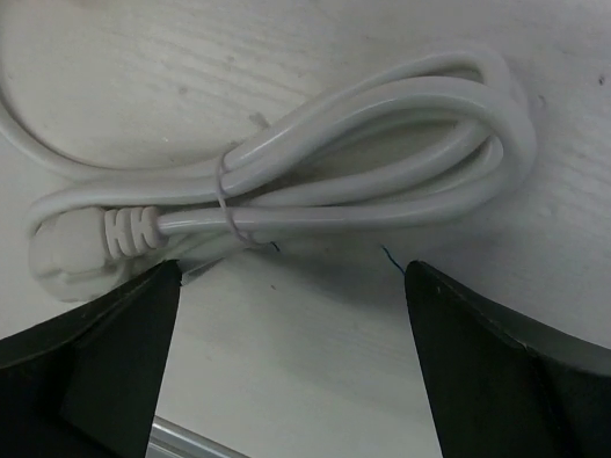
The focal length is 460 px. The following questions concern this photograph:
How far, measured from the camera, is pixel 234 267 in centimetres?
17.2

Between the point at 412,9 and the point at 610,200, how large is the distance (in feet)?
0.24

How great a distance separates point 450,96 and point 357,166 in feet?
0.12

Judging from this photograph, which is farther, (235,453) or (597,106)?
(235,453)

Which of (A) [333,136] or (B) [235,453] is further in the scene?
(B) [235,453]

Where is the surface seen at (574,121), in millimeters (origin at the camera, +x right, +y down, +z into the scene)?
(69, -28, 117)

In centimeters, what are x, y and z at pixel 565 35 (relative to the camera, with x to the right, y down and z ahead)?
(6.2, -4.7, 10.9)

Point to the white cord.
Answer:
[388, 179]

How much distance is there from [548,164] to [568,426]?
8.2 centimetres

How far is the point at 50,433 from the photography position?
0.238 ft

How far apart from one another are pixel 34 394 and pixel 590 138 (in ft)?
0.44

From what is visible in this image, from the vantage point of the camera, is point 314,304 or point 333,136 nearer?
point 333,136

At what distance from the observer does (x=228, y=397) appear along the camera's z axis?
0.688ft

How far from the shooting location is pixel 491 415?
0.281ft

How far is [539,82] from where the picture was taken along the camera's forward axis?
0.12 metres

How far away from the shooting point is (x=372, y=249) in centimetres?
15.1

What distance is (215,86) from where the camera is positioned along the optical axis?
0.459ft

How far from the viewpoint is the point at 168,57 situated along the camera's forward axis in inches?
5.51
